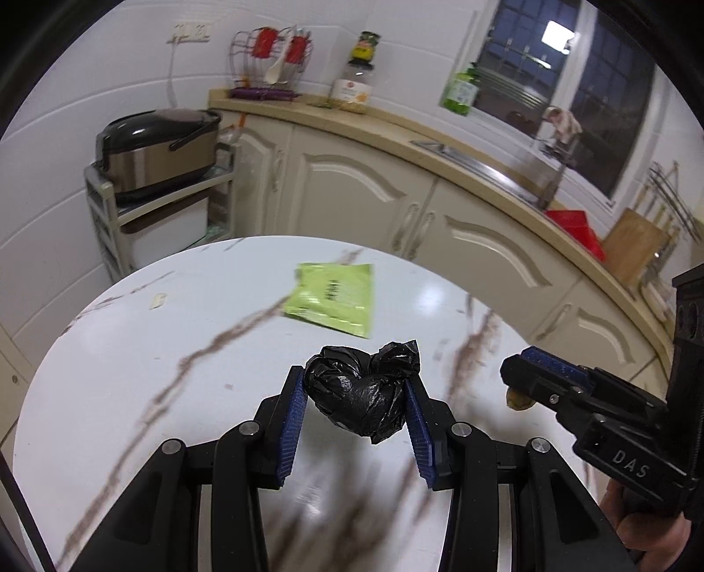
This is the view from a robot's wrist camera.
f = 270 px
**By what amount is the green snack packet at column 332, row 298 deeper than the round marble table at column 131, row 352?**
8.7 cm

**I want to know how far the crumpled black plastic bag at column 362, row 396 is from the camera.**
11.1 cm

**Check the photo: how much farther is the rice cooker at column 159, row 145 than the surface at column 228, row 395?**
26.8 cm

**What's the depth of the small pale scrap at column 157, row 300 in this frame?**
21.3 cm

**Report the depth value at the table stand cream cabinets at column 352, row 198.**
70.6 cm

